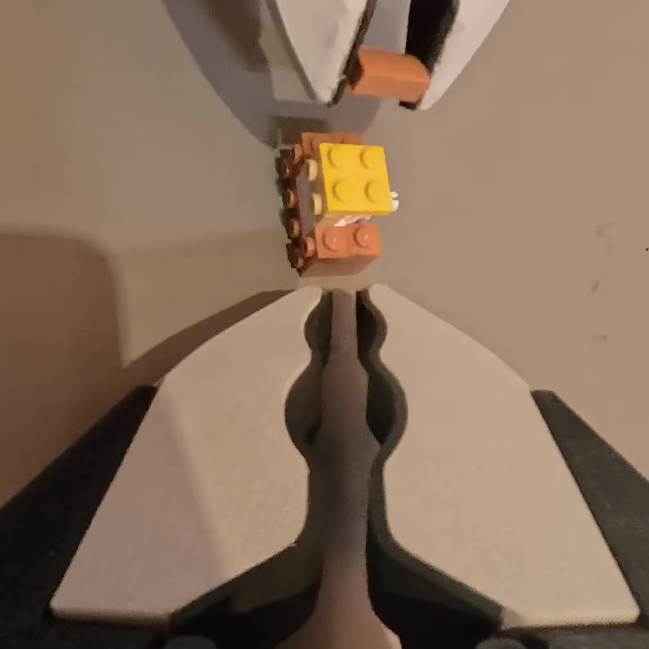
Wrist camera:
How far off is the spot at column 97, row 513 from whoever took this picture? The spot at column 97, row 513 sits about 7.5 centimetres away.
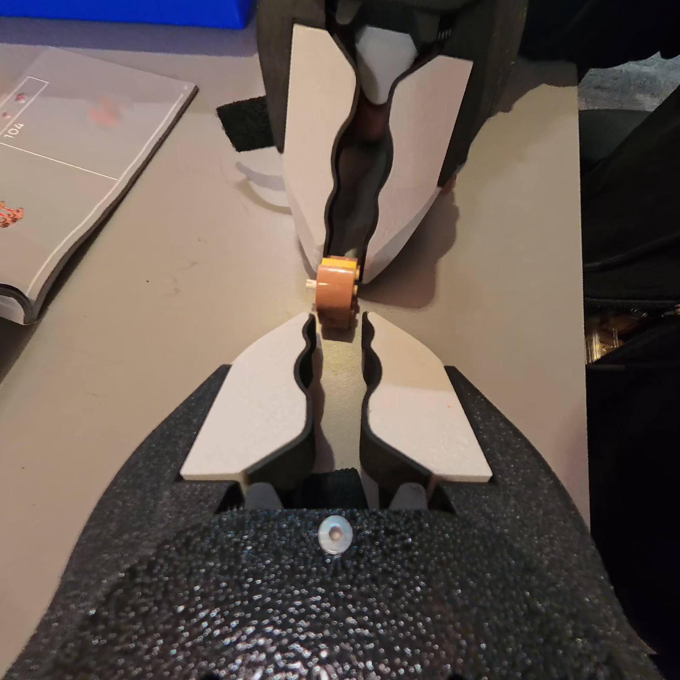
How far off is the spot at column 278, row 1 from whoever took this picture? The spot at column 278, row 1 sits about 10.2 centimetres away.
